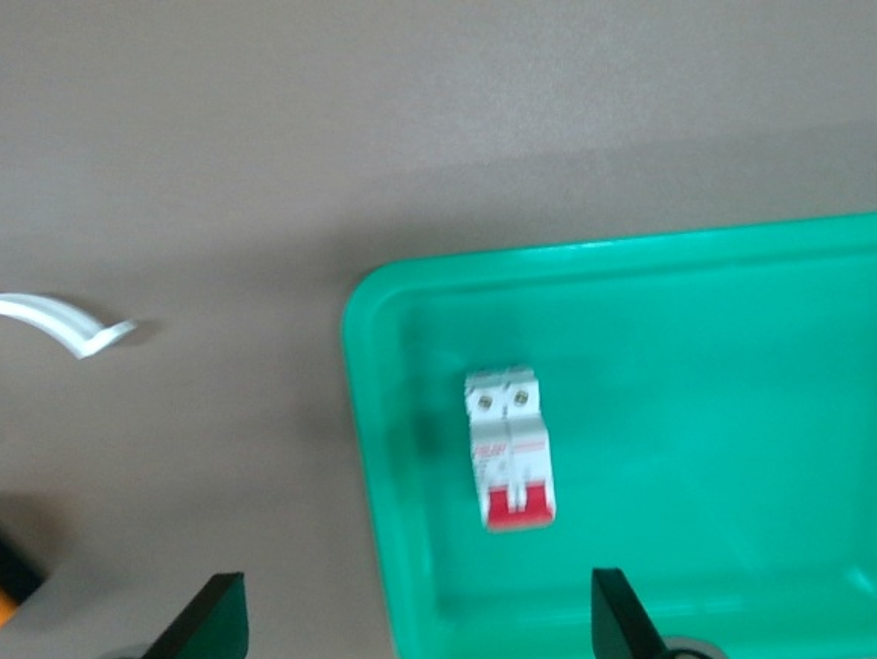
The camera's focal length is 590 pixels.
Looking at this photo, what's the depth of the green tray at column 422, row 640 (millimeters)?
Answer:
The green tray at column 422, row 640 is at a depth of 356 mm.
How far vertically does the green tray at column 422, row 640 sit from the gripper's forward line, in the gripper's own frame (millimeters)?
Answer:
The tool-frame vertical offset from the gripper line to the green tray at column 422, row 640 comes out to 128 mm down.
